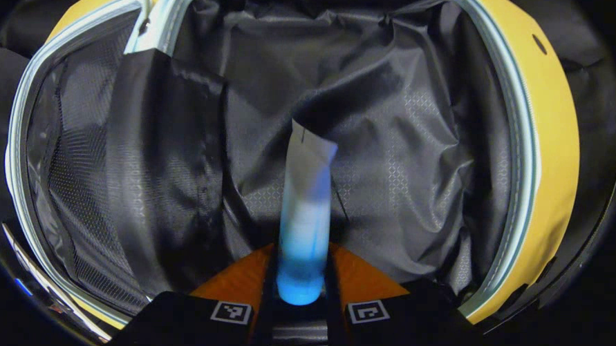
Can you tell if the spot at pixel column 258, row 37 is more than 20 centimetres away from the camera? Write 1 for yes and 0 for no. 0
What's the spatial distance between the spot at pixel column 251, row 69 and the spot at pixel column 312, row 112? 6.1 centimetres
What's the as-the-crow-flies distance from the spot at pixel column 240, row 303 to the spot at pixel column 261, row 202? 9.0 centimetres
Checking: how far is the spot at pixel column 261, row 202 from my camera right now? 15.3 centimetres
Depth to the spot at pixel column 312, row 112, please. 14.7 centimetres
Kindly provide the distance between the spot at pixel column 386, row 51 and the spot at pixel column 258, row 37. 10.5 centimetres
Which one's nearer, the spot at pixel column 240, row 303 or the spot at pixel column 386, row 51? the spot at pixel column 240, row 303
